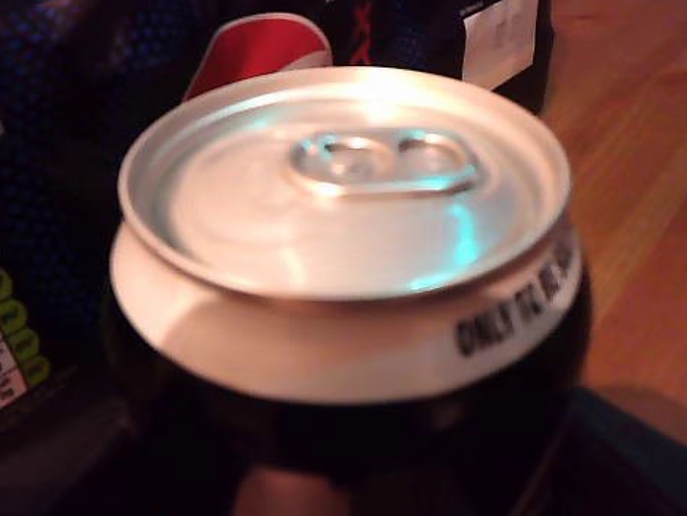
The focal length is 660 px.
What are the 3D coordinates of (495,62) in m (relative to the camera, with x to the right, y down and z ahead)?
(0.062, -0.080, 0.272)

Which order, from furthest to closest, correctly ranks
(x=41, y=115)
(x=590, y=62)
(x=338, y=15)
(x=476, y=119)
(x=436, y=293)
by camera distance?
(x=590, y=62), (x=338, y=15), (x=41, y=115), (x=476, y=119), (x=436, y=293)

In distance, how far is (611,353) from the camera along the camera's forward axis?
0.21m

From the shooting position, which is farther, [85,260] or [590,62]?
[590,62]

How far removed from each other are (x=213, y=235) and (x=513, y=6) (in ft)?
0.77

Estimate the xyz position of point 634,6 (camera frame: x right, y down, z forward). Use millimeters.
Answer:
(204, -176, 467)

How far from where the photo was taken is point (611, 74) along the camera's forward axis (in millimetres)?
378

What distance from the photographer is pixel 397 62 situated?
0.22 meters

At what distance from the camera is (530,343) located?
0.234ft

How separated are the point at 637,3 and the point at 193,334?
501mm

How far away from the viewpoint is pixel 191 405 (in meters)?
0.07

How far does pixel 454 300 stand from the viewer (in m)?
0.07

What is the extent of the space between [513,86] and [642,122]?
0.08m

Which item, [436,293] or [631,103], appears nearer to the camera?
[436,293]

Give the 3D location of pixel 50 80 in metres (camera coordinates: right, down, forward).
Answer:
(-0.060, -0.036, 0.134)

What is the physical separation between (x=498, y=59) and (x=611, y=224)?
8.0 cm

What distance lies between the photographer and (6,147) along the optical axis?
0.13 meters

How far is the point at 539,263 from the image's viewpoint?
7.5cm

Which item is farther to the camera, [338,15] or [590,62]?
[590,62]

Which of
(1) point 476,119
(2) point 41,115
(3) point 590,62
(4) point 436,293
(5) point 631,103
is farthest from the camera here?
(3) point 590,62

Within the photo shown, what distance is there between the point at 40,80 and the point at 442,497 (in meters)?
0.11

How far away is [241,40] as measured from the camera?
0.17 m

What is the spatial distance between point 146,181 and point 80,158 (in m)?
0.07
